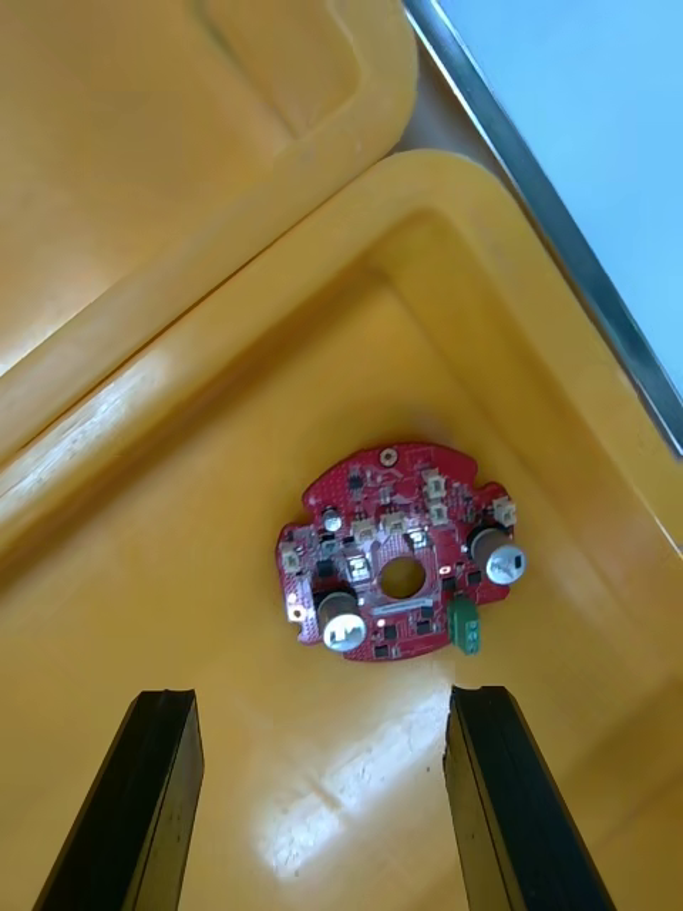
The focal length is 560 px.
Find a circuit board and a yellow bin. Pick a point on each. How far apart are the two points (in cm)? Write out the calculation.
Circuit board: at (427, 510), depth ≈ 20.5 cm
Yellow bin: at (160, 507), depth ≈ 20.4 cm
Difference across the image ≈ 9.8 cm
Depth difference = 20.5 − 20.4 = 0.1 cm
Total distance = √(difference across the image² + depth difference²) = √(9.8² + 0.1²) = 9.8 cm
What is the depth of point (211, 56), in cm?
18.6
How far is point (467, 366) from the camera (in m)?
0.20
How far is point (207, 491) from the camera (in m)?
0.21
